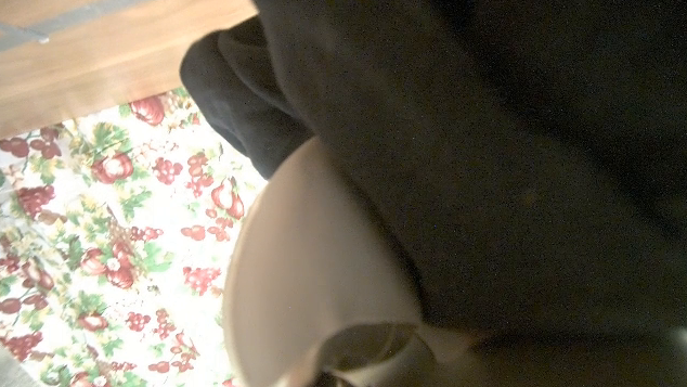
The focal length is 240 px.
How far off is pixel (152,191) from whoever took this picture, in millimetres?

Around 525 mm.

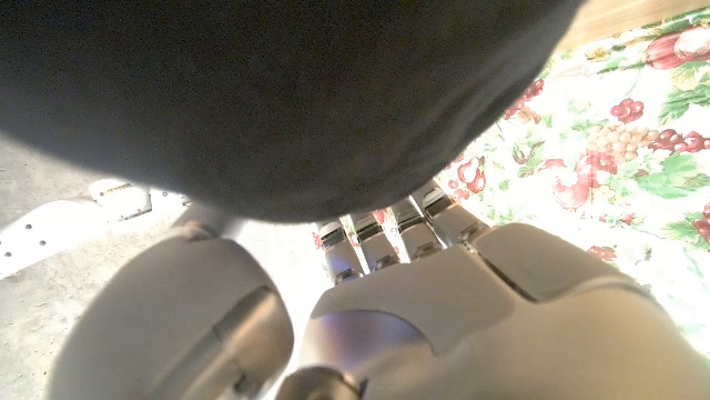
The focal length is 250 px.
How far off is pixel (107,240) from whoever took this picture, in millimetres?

Around 675 mm.

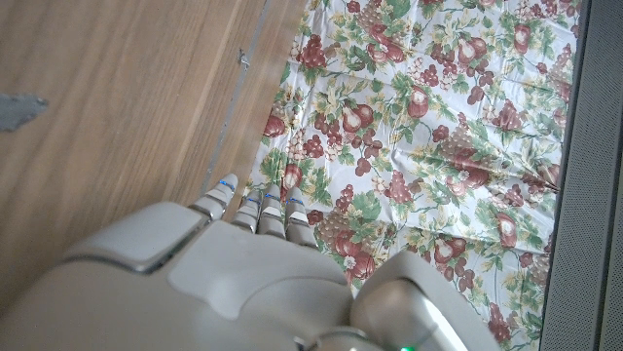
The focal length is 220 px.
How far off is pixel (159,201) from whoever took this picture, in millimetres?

Around 193 mm.

